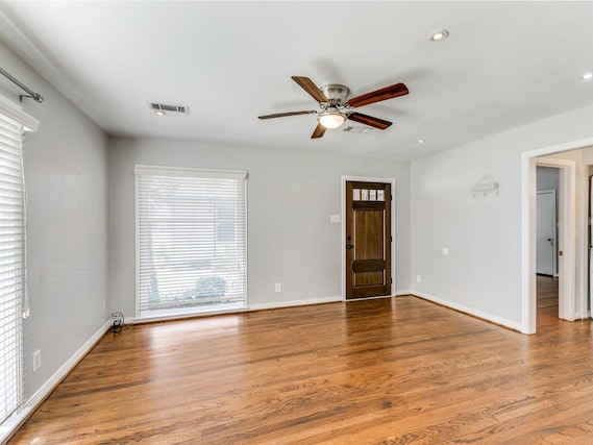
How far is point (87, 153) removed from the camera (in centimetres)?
305

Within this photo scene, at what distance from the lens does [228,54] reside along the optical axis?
1.95 meters

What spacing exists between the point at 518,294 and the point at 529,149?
1.74 metres

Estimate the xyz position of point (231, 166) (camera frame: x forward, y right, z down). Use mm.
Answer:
(4267, -955, -837)

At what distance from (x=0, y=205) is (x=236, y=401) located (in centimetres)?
203

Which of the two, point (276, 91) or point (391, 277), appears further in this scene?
point (391, 277)

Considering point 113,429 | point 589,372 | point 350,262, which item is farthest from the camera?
point 350,262

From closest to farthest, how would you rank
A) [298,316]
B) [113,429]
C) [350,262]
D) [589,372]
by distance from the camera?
[113,429], [589,372], [298,316], [350,262]

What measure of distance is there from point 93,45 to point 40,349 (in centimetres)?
223

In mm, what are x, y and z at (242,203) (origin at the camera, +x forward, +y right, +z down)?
(4301, -806, -282)

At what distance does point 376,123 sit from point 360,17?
3.68ft

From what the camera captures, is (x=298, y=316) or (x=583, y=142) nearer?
(x=583, y=142)

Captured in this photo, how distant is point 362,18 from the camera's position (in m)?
1.59

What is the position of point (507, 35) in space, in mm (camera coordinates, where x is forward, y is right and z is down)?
(1737, 1291, -1143)

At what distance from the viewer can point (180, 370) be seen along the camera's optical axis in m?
2.63

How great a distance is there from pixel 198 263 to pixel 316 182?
7.24 ft

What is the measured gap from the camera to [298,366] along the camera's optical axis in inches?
105

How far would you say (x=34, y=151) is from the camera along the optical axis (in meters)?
2.14

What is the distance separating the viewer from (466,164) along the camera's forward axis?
4.19 meters

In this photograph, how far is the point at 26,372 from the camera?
2.03m

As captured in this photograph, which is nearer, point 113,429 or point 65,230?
point 113,429

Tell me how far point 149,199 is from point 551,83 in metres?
4.47

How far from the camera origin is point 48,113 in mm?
2332
